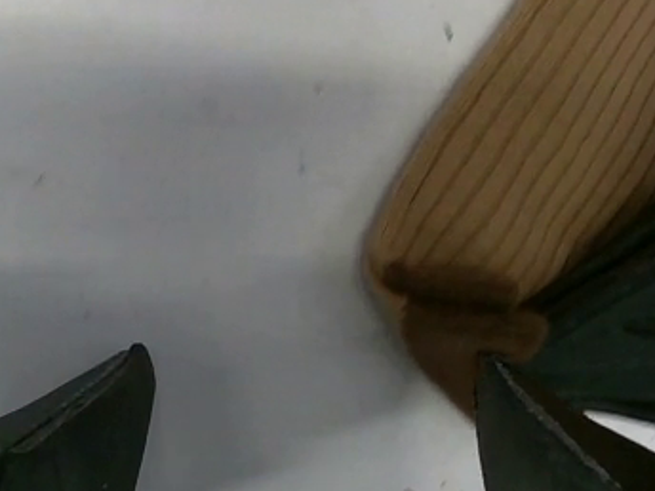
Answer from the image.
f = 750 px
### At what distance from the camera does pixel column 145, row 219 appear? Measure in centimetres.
14.7

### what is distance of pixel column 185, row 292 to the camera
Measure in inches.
6.1

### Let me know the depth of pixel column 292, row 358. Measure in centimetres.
16.9

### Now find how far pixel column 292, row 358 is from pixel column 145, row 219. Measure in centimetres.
4.7

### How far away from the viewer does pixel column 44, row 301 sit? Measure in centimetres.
14.1

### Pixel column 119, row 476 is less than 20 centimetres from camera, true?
yes

